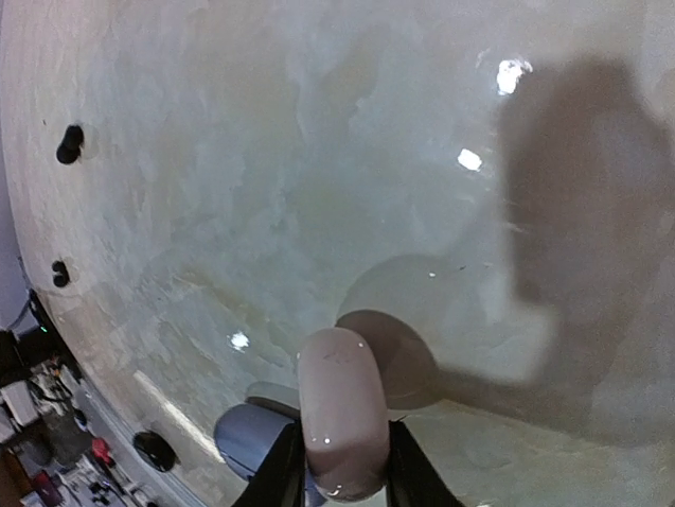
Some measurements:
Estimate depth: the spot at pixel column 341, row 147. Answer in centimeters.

9.4 centimetres.

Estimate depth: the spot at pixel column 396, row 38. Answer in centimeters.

7.6 centimetres.

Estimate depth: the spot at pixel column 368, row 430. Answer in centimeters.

7.9 centimetres.

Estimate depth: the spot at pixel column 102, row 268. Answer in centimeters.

22.1 centimetres.

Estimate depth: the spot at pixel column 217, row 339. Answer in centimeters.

15.9 centimetres.

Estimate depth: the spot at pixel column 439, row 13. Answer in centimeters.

6.8 centimetres.

